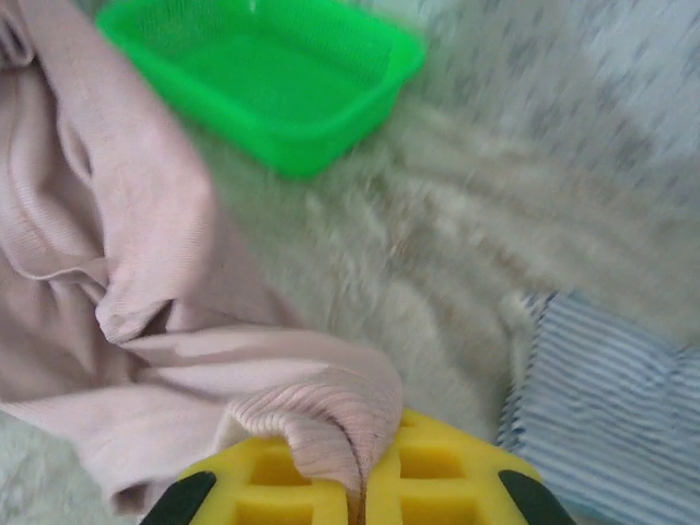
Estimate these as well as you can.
- What's the depth of pixel x=430, y=316 in this frame? Use inches.
- 16.5 inches
- What depth does the camera see pixel x=118, y=95 at? Use inches.
- 9.0 inches
- Determine the distance from pixel x=602, y=201 to pixel x=118, y=95. Use inches.
- 20.8 inches
- Measure how far pixel x=649, y=96 and pixel x=511, y=107 are from each other. Use inches.
- 6.1 inches
- how far away is pixel x=649, y=96 from the camera in this shot
Use inches.
- 18.9 inches
